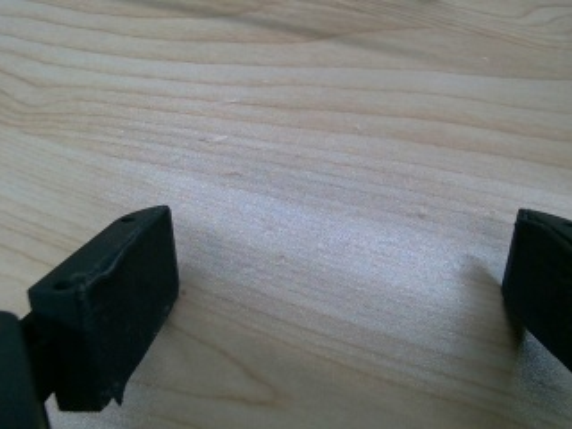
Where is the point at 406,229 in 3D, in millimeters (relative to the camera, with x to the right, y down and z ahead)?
(33, 4, 106)

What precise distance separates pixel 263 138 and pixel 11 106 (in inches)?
3.34

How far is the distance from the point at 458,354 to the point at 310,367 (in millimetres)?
36

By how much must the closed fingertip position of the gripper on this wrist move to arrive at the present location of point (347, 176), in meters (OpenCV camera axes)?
(0.003, -0.018, 0.002)

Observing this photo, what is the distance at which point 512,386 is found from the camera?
3.42 inches

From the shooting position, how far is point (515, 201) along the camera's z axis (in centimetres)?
10.8

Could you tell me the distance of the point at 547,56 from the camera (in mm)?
132

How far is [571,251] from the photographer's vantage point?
0.067 m

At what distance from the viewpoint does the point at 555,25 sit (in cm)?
13.8

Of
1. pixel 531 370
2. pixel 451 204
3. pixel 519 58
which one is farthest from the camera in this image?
pixel 519 58

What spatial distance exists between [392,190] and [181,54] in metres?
0.088

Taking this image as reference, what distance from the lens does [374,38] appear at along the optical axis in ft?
0.456

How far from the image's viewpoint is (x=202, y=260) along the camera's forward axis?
105mm

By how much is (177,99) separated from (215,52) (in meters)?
0.024

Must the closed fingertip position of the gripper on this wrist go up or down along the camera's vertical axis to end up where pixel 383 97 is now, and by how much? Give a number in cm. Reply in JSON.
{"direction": "up", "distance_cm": 4.5}

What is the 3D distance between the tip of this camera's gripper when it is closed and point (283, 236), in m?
0.016

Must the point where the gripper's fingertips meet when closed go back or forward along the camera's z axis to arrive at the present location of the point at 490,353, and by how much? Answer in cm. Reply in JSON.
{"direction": "back", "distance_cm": 2.1}

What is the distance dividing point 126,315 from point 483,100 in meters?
0.121

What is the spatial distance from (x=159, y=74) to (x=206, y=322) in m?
0.087

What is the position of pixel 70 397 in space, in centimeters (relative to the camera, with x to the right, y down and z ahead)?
(-3.5, 3.0, 6.4)

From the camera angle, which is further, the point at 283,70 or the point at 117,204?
the point at 283,70

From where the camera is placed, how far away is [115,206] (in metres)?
0.113

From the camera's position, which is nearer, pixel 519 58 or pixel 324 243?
pixel 324 243

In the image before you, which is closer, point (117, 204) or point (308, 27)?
point (117, 204)

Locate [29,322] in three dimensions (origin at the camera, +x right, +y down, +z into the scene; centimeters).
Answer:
(-4.0, 1.7, 6.3)

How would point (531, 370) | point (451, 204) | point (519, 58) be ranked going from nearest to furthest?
point (531, 370)
point (451, 204)
point (519, 58)

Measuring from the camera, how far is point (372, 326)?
9.5cm
